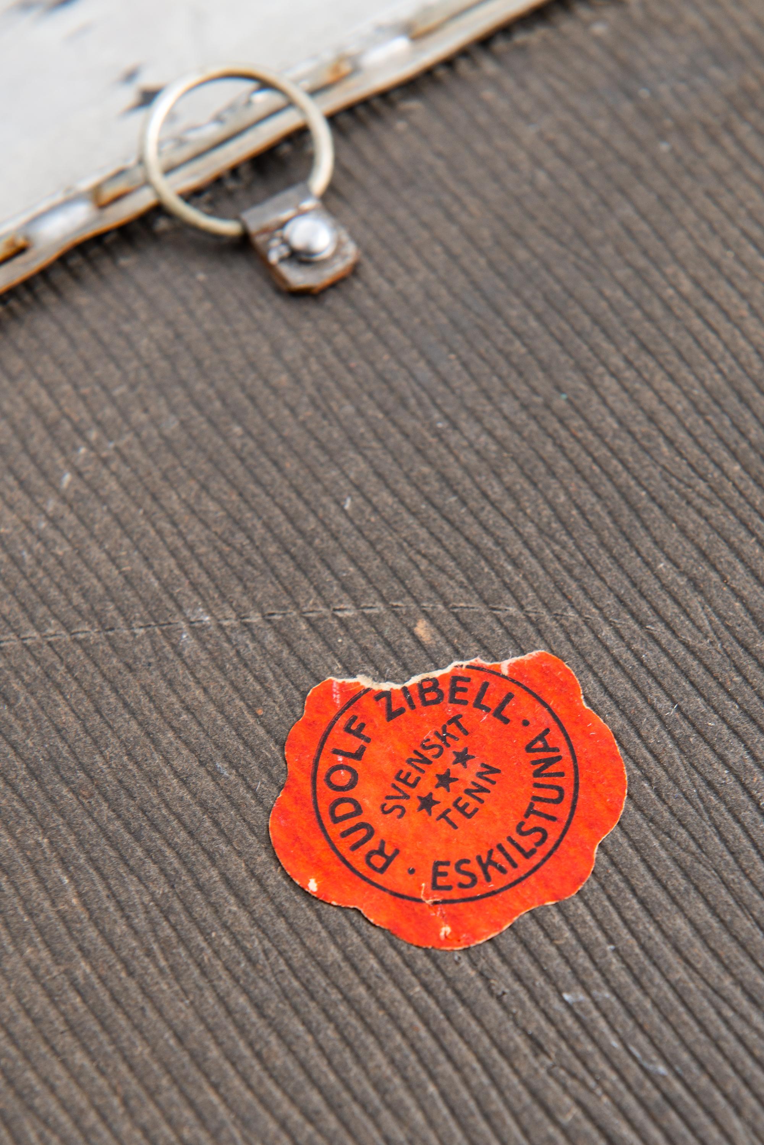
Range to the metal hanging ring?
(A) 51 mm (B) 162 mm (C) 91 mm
B
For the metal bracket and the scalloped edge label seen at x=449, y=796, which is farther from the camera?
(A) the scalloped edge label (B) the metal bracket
B
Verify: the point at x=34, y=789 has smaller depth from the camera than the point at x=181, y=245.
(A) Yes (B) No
A
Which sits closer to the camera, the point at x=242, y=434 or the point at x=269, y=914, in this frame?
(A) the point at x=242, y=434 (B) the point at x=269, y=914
B
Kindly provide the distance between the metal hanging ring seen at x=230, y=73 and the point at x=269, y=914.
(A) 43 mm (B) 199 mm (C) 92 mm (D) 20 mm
C
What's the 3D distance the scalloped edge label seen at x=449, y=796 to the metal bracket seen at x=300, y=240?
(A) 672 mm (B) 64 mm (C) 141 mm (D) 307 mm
B
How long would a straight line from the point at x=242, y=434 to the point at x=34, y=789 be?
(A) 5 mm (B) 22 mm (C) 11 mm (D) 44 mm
D
